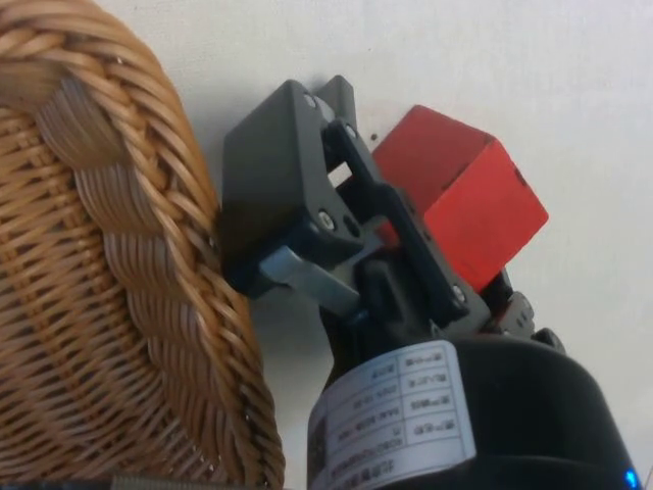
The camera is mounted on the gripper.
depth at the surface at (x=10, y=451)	8.6 inches
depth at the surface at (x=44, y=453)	8.9 inches
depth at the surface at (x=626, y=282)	14.1 inches
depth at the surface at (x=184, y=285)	6.4 inches
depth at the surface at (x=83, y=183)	7.3 inches
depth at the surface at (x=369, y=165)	7.2 inches
